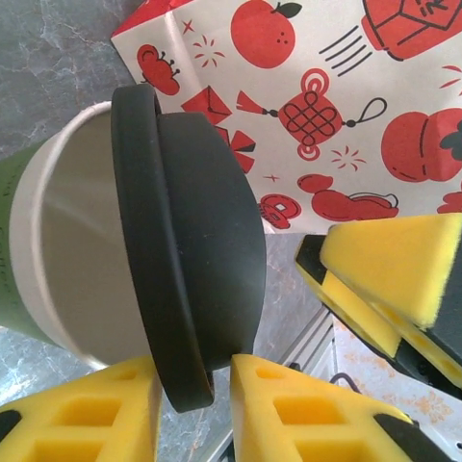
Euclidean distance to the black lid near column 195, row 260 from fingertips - 35 millimeters
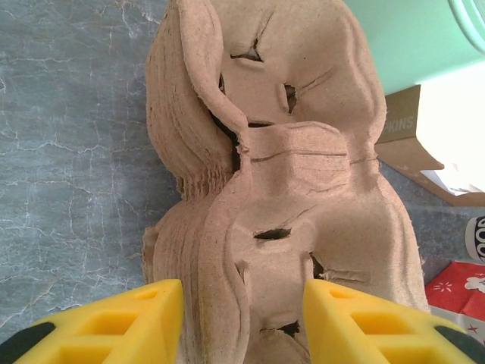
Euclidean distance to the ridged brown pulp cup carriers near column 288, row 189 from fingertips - 42 millimeters
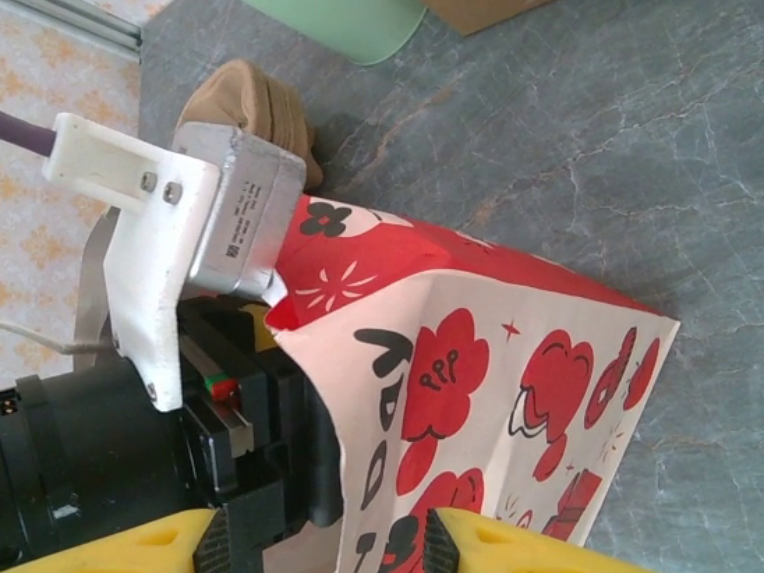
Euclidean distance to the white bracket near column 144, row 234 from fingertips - 99 millimeters
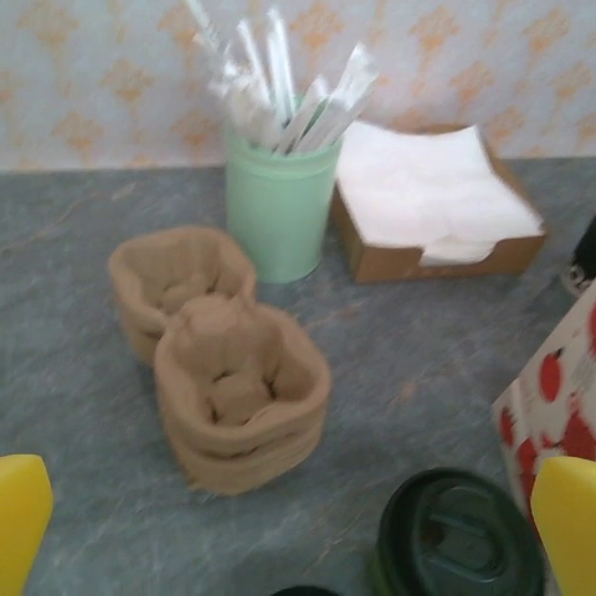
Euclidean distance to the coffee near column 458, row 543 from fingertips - 209 millimeters
